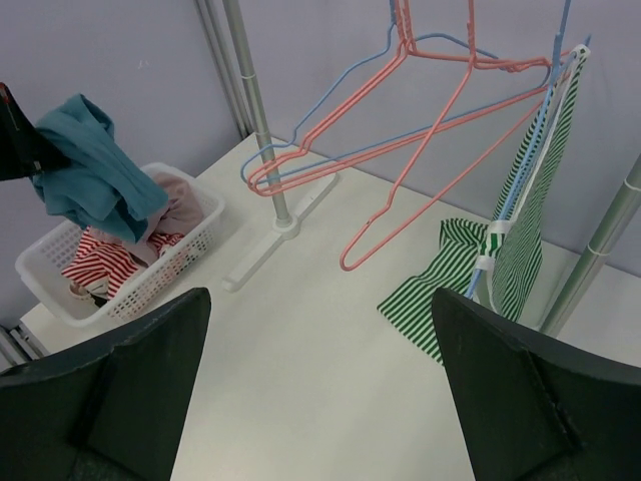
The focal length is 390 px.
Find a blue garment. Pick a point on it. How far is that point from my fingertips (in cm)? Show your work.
Where the fingertips would meet: at (319, 296), depth ≈ 14.9 cm
Blue garment: at (103, 192), depth ≈ 52.9 cm
Forward = object depth − fingertip depth = 52.9 − 14.9 = 38.0 cm
Right of the fingertips ≈ -29.8 cm
Down from the fingertips ≈ -9.0 cm
Distance = √(forward² + right² + down²) = √(38.0² + (-29.8)² + (-9.0)²) = 49.1 cm
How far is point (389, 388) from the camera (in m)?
0.60
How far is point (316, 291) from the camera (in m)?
0.73
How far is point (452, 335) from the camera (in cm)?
12.7
